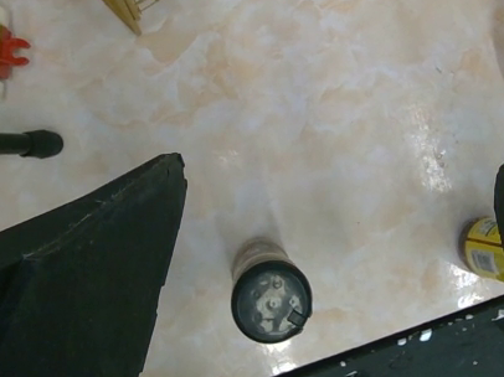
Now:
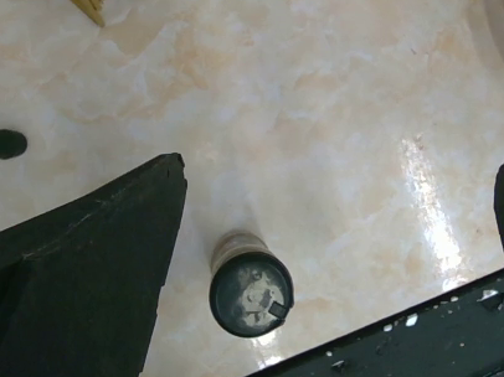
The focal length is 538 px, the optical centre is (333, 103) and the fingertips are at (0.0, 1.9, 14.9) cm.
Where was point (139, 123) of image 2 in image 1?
[169, 129]
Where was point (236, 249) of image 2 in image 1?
[258, 257]
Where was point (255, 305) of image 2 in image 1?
[274, 312]
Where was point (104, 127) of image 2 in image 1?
[136, 131]
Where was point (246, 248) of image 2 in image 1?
[267, 256]
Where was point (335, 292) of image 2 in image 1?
[352, 303]
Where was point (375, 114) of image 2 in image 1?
[398, 130]
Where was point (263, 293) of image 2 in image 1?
[283, 301]
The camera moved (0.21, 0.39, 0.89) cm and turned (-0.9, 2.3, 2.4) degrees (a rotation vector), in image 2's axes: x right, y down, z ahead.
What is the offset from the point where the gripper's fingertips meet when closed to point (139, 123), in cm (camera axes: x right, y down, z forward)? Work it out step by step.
Same point in image 1: (169, 129)
Lens distortion: small
Corrected for the turn = (169, 129) rotated by (0.9, -2.3, -2.4) degrees = (146, 128)
Parallax in x = 146 - 139 = 7 px, too small to triangulate
Estimated depth: about 35.9 cm
Right of the camera = (x - centre x) * depth / focal length = (139 - 333) * 35.9 / 538 = -12.9 cm
Down from the camera = (y - centre y) * depth / focal length = (123 - 103) * 35.9 / 538 = 1.3 cm
From the fingertips = (right, down, depth) - fingertips = (-12.9, 1.3, 35.9) - (0.0, 1.9, 14.9) = (-12.9, -0.6, 21.0) cm
If I closed now, would that point be between the fingertips? no
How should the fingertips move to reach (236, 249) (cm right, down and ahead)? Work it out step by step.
Same point in image 1: (258, 257)
Lens distortion: small
Corrected for the turn = (258, 257) rotated by (0.9, -2.3, -2.4) degrees = (243, 252)
Parallax in x = 243 - 236 = 7 px, too small to triangulate
Estimated depth: about 29.5 cm
Right of the camera = (x - centre x) * depth / focal length = (236 - 333) * 29.5 / 538 = -5.3 cm
Down from the camera = (y - centre y) * depth / focal length = (249 - 103) * 29.5 / 538 = 8.0 cm
From the fingertips = (right, down, depth) - fingertips = (-5.3, 8.0, 29.5) - (0.0, 1.9, 14.9) = (-5.3, 6.1, 14.6) cm
If I closed now, would that point be between the fingertips? no
